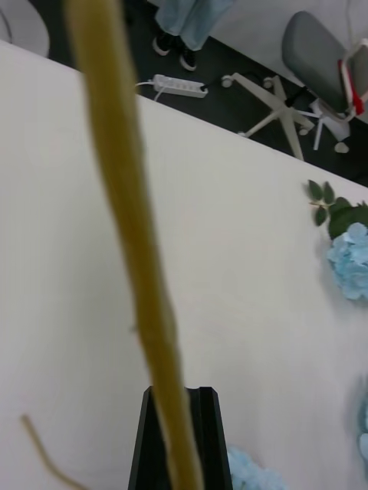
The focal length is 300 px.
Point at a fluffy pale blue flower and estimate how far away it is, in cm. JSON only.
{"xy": [348, 257], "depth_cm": 50.4}
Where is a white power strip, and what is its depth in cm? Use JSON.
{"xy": [162, 84], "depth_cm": 149.5}
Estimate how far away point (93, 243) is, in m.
0.338
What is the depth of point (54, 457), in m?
0.260
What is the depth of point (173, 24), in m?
1.554
